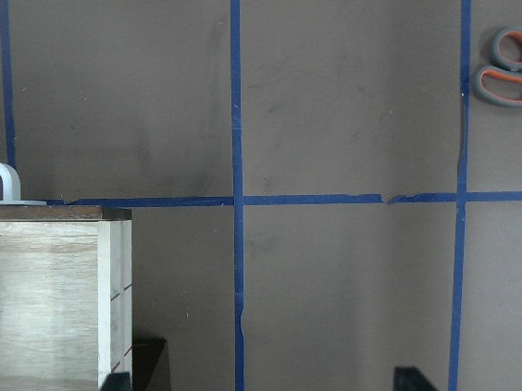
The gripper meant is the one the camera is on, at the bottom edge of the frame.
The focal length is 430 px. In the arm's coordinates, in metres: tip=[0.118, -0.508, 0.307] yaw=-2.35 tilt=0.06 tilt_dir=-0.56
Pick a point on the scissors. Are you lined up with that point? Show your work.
Scissors: at (506, 69)
Going straight down, the gripper lands at: (245, 264)
Offset right in the picture ≈ 0.270 m
Offset up in the picture ≈ 0.195 m
Picture right, in the arm's axes = (cos(yaw), sin(yaw)) = (cos(-2.35), sin(-2.35)) = (-0.703, -0.711)
Picture up, in the arm's axes = (-sin(yaw), cos(yaw)) = (0.711, -0.703)
Move = offset right · picture right + offset up · picture up = 0.270 · (-0.703, -0.711) + 0.195 · (0.711, -0.703) = (-0.051, -0.329) m
New position = tip + move = (0.118, -0.508) + (-0.051, -0.329) = (0.067, -0.837) m
Length of the move = √((-0.051)² + (-0.329)²) = 0.333 m
Lined up (within 0.02 m)? 0.333 ≥ 0.02, so no
